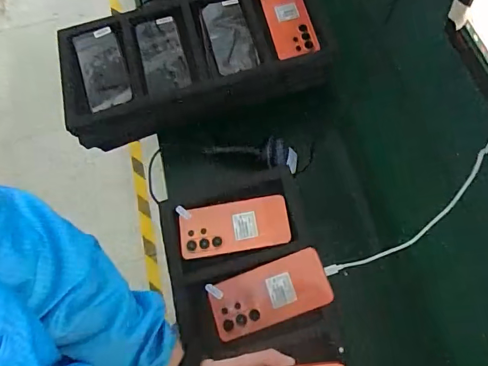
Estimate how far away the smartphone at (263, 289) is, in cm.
58.4
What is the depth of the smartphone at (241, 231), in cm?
64.2
